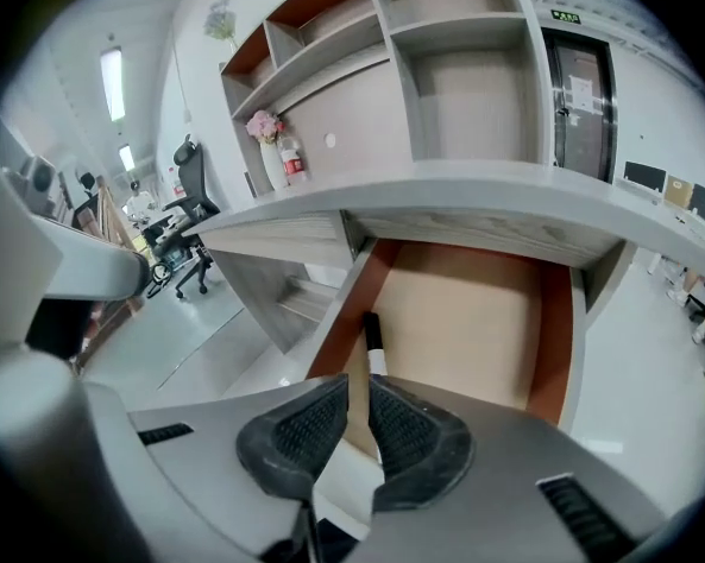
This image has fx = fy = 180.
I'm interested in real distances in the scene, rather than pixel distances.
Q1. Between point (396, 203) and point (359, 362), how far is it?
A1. Looks like 5.8 inches.

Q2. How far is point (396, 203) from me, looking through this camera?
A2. Its depth is about 2.9 inches.

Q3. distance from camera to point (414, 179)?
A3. About 2.5 inches from the camera.

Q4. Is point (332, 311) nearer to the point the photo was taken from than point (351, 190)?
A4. no

